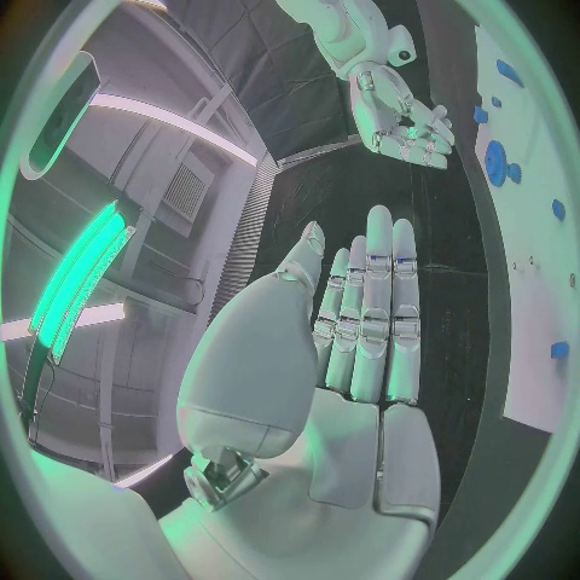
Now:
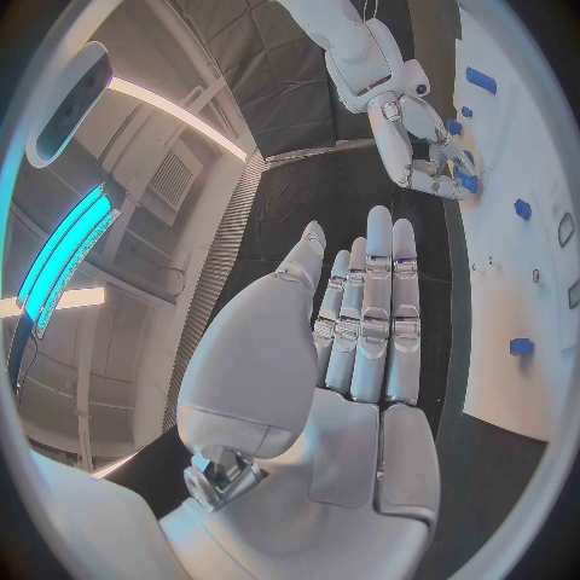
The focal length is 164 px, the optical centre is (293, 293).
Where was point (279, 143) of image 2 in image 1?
[290, 144]
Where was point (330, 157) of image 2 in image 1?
[343, 153]
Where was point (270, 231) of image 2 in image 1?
[287, 234]
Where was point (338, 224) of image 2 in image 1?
[358, 221]
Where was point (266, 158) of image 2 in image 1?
[278, 161]
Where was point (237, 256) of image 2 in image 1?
[255, 262]
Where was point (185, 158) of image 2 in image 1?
[196, 170]
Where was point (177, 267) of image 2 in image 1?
[195, 277]
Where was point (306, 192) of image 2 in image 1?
[321, 192]
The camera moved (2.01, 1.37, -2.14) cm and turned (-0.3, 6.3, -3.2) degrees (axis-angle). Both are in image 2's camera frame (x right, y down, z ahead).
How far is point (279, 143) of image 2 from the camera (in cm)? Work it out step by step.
Same point in image 1: (290, 144)
Lens distortion: too large to triangulate
Estimated depth ~ 111.8 cm
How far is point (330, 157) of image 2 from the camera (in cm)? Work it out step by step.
Same point in image 1: (343, 153)
Lens distortion: too large to triangulate
Estimated depth ~ 101.9 cm
